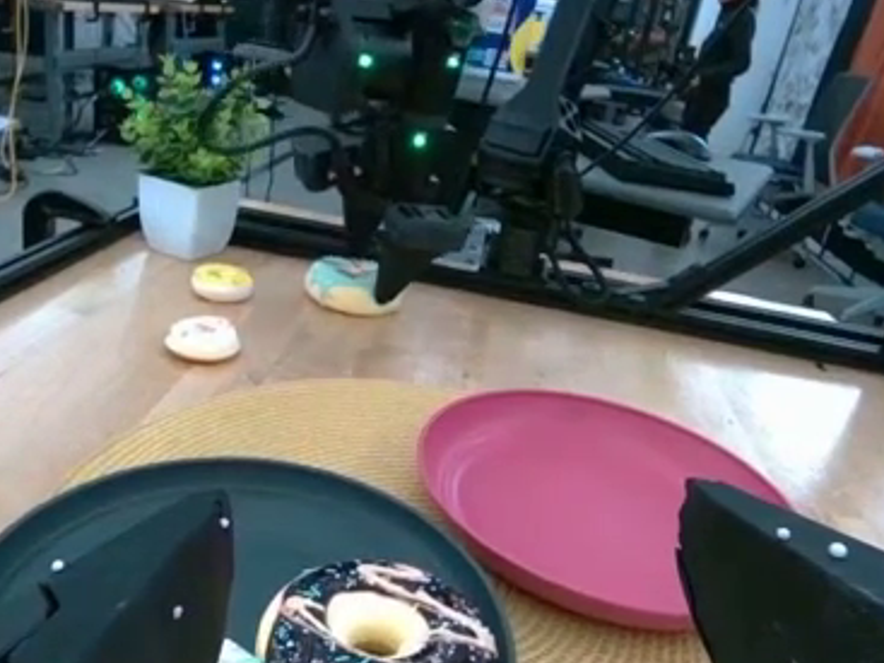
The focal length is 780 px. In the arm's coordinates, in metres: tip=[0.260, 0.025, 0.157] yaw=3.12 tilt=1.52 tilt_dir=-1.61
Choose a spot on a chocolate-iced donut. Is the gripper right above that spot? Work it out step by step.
Chocolate-iced donut: at (376, 654)
Spot straight below the gripper: below the picture
Error right in the picture ≈ 0.010 m
Error up in the picture ≈ 0.116 m
Picture right, in the arm's axes = (cos(yaw), sin(yaw)) = (cos(3.12), sin(3.12)) = (-1.000, 0.022)
Picture up, in the arm's axes = (-sin(yaw), cos(yaw)) = (-0.022, -1.000)
Move = error right × picture right + error up × picture up = 0.010 × (-1.000, 0.022) + 0.116 × (-0.022, -1.000) = (-0.013, -0.116) m
Goal = tip + move = (0.260, 0.025) + (-0.013, -0.116) = (0.247, -0.091) m
Length of the move = √((-0.013)² + (-0.116)²) = 0.117 m
Lined up (within 0.02 m)? 0.117 ≥ 0.02, so no
